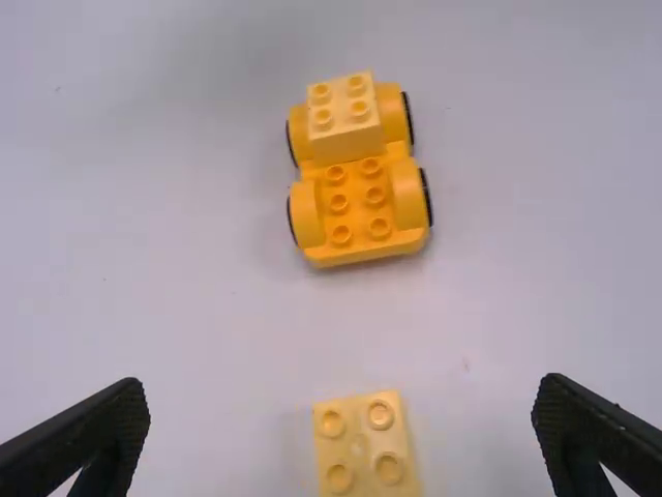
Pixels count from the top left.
the small yellow block at (364,449) side-to-side offset from the jaws: right 8 mm
the small yellow block at (364,449) distance from lens: 134 mm
the small yellow block at (364,449) vertical offset from gripper line, gripper frame: down 45 mm
